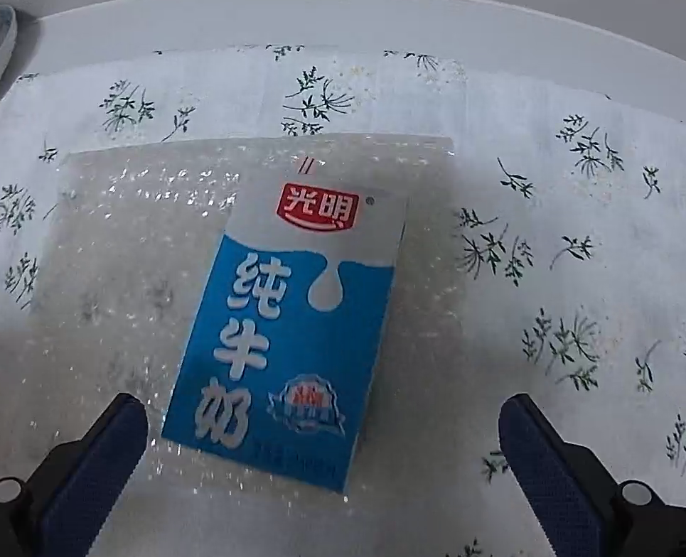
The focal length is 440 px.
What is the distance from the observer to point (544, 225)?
0.205 m

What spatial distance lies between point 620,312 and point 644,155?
107 millimetres

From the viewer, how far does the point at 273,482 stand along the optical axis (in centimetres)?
16.9

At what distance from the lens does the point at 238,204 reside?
16.0 cm

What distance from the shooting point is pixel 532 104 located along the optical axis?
0.741 feet

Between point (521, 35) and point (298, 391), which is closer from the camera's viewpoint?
point (298, 391)

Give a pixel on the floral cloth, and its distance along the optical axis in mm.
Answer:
[566, 257], 199 mm

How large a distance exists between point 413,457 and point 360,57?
212mm

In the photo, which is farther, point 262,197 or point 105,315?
point 105,315

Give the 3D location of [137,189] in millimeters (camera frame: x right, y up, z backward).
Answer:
(-111, 49, -217)

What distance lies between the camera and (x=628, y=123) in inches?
8.60

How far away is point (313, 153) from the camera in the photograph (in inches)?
8.65

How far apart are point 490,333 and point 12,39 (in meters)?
0.424

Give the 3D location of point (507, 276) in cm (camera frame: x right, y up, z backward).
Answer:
(7.7, 0.1, -19.6)

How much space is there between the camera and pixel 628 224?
0.204 m

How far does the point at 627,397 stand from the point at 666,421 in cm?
3.0

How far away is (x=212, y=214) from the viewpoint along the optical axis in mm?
211

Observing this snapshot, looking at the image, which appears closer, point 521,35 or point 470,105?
point 470,105
